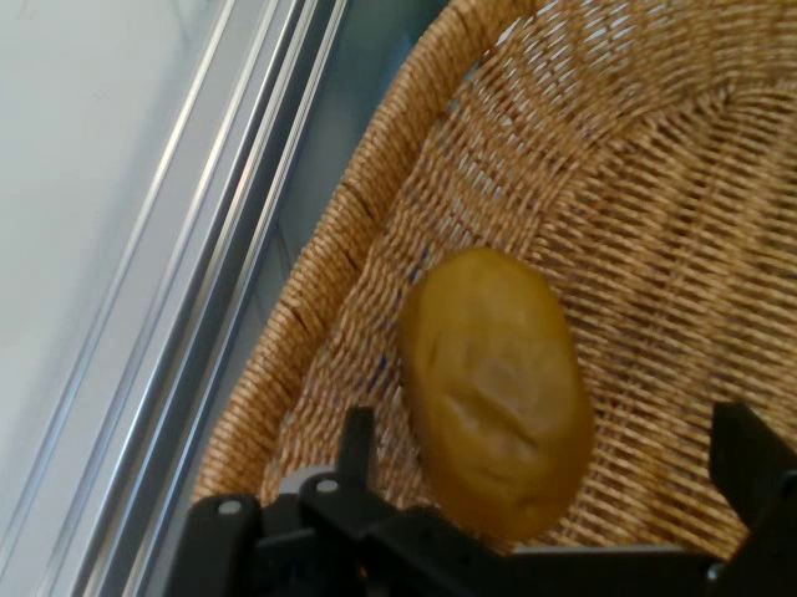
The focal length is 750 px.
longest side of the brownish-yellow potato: 0.09 metres
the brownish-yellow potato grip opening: 0.05 metres
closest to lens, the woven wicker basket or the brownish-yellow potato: the brownish-yellow potato
